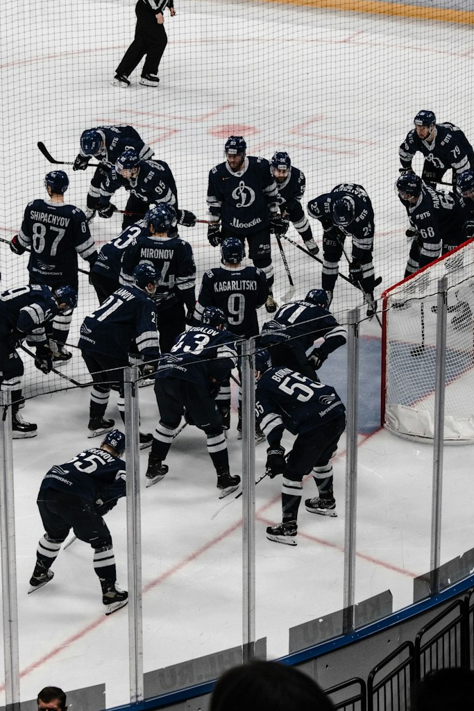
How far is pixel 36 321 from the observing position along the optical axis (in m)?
15.4

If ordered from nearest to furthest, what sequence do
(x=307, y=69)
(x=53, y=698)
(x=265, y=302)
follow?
1. (x=53, y=698)
2. (x=265, y=302)
3. (x=307, y=69)

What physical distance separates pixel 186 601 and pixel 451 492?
2.05 meters

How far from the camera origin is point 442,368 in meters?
13.1

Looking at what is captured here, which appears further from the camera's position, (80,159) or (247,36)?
(247,36)

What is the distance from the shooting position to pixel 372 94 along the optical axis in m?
27.6

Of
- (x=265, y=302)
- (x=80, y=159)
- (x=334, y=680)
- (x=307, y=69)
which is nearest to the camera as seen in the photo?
(x=334, y=680)

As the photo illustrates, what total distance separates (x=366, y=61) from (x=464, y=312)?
1609 centimetres

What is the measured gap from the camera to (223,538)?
11.9 meters

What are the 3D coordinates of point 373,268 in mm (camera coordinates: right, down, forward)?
(865, -554, 19327)

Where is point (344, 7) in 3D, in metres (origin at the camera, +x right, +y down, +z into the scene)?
(1.12, -3.63, 31.63)

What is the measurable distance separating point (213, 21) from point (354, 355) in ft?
64.4

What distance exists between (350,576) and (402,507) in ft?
2.22

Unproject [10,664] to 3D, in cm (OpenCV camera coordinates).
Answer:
(-84, 115, 1136)

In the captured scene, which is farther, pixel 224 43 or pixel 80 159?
pixel 224 43

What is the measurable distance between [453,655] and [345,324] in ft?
5.47

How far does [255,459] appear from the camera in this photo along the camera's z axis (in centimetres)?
1171

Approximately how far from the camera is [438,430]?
13016 mm

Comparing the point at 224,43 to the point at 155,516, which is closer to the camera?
the point at 155,516

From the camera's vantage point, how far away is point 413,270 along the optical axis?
1928 centimetres

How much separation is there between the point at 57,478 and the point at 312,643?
1421 millimetres

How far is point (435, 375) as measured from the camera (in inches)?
519

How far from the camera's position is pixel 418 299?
1293 cm
